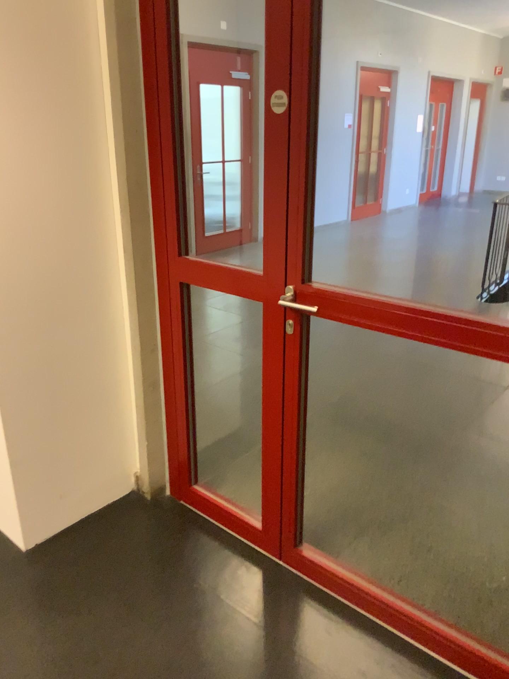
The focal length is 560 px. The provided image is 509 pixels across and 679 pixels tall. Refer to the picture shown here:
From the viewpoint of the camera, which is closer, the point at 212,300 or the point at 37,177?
the point at 37,177

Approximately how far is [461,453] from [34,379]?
6.75 ft

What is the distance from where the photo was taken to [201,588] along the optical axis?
1.97m

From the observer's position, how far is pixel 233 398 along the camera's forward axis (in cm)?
318

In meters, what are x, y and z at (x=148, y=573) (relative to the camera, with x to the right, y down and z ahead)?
(-0.38, 0.88, 2.04)

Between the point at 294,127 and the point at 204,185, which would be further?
the point at 204,185

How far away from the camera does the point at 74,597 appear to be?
1940 millimetres

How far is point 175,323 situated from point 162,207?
43 cm

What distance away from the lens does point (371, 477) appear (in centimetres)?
263

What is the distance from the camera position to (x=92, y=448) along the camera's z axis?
2309mm

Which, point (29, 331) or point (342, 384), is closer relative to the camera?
point (29, 331)

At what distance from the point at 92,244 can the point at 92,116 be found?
45 centimetres

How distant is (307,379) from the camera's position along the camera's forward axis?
3682mm

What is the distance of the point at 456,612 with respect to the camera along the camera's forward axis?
6.25ft

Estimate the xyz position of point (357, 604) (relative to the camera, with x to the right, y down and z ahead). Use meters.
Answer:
(0.35, 0.91, 1.87)

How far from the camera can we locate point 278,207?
5.46 ft

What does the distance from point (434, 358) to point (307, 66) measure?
2861mm

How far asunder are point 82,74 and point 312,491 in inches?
75.8

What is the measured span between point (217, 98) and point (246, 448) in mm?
1658

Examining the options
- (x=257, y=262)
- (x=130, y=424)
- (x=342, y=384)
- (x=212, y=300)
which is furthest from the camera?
(x=342, y=384)

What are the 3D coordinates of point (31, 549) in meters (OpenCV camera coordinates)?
(-0.85, 0.83, 2.15)

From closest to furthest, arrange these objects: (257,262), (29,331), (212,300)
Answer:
(257,262)
(29,331)
(212,300)

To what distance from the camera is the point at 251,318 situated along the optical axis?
2.90m
